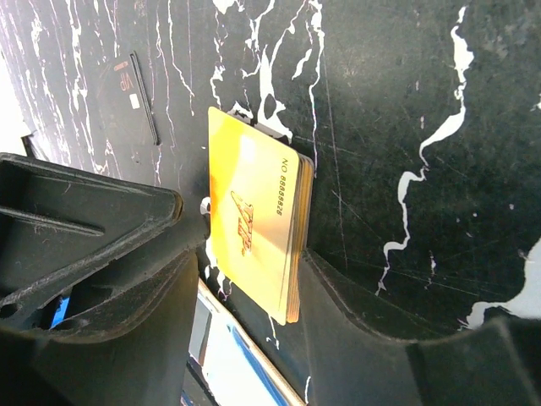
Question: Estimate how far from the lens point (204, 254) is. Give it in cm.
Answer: 22.8cm

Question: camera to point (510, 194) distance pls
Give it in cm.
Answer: 8.7cm

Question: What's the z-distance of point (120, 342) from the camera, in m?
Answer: 0.061m

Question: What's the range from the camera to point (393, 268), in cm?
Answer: 12.0cm

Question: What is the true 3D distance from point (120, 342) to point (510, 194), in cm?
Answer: 8.9cm

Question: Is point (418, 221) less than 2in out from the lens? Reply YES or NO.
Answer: NO

